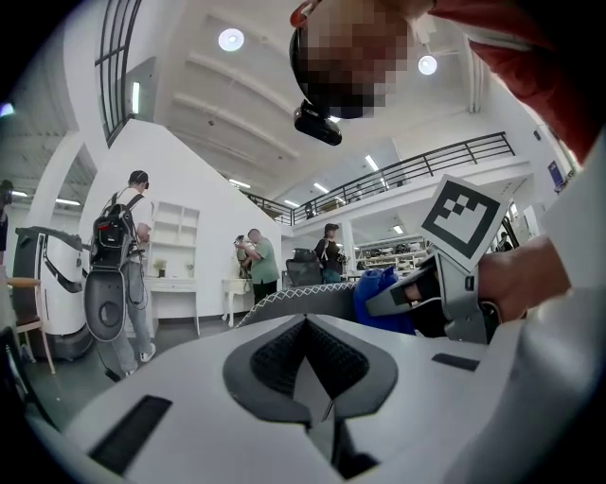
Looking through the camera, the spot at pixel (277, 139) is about 4.5 m away.
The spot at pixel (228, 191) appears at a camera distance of 2.6 m.
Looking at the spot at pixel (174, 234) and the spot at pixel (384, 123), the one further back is the spot at pixel (384, 123).
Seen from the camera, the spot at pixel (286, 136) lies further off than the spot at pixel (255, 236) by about 2.2 m.
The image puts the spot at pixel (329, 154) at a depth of 4.7 m.
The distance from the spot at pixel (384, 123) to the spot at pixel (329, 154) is 2.2 m.
